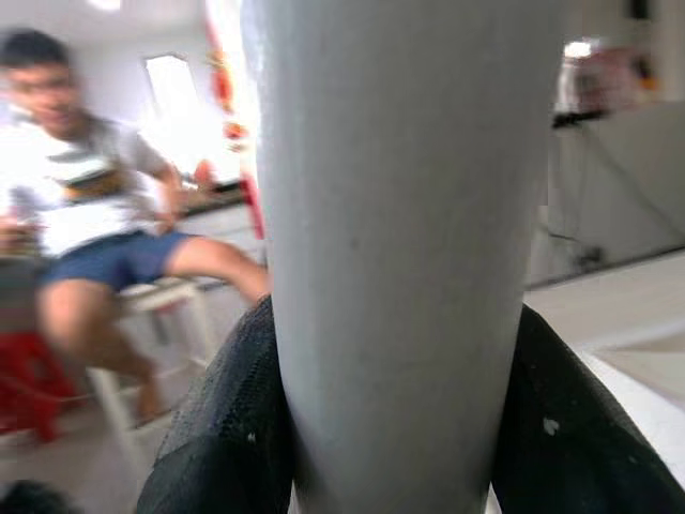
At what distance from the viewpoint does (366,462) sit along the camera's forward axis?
6.1 centimetres

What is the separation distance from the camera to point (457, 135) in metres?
0.050

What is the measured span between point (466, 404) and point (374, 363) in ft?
0.049

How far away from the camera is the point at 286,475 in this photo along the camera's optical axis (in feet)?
0.211

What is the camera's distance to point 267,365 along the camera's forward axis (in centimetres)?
6.3

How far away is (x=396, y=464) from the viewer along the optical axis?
6.0 centimetres

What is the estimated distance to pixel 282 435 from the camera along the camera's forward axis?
0.209 feet

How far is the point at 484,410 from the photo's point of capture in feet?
0.201

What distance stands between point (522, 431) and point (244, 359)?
1.62 inches

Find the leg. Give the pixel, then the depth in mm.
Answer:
[402, 245], 52 mm

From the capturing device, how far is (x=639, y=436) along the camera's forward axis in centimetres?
5.7

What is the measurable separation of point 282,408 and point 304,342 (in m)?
0.013

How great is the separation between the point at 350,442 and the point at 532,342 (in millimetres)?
32

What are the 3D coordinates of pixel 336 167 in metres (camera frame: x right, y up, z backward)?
(-0.001, 0.010, -0.051)

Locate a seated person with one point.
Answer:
(97, 245)

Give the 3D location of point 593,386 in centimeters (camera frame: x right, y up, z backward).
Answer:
(3.5, -1.9, -6.0)
